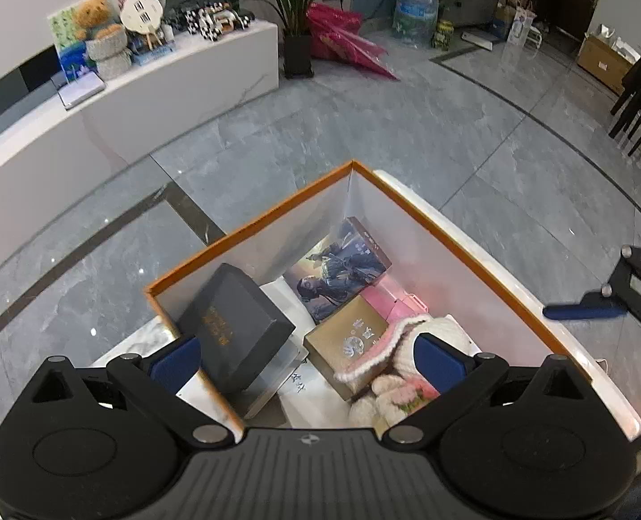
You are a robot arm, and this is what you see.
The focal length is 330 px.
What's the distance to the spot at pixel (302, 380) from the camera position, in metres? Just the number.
0.269
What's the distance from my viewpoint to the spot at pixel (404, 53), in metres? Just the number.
1.650
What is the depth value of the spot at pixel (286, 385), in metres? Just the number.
0.265
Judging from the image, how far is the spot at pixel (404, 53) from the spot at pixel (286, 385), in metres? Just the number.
1.984
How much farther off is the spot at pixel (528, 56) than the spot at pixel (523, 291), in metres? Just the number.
1.740
